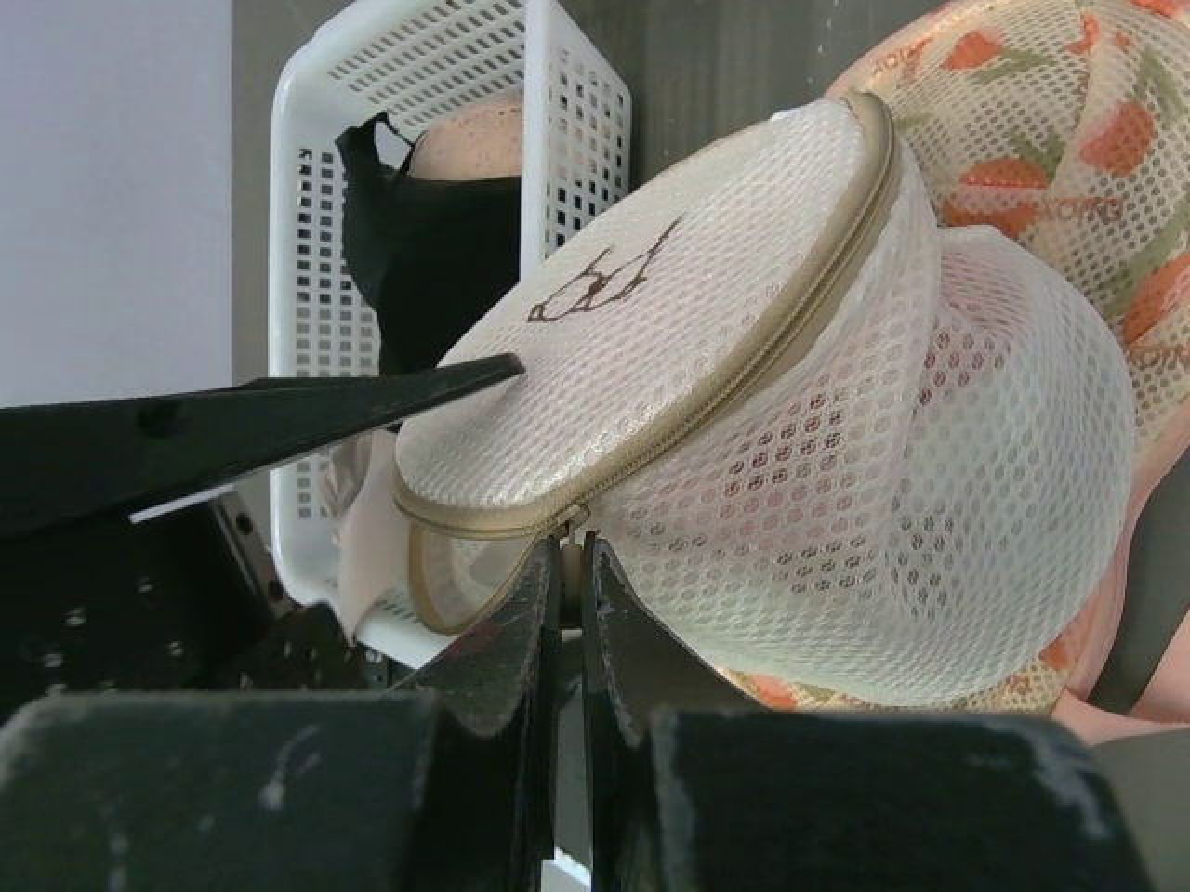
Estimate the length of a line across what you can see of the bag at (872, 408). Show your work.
True size ≈ 17.4 cm
Endpoints: (476, 325), (1129, 463)
Size in the image = √((1129 − 476)² + (463 − 325)²) = 667 px
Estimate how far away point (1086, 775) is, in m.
0.03
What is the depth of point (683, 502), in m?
0.15
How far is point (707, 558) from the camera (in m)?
0.15
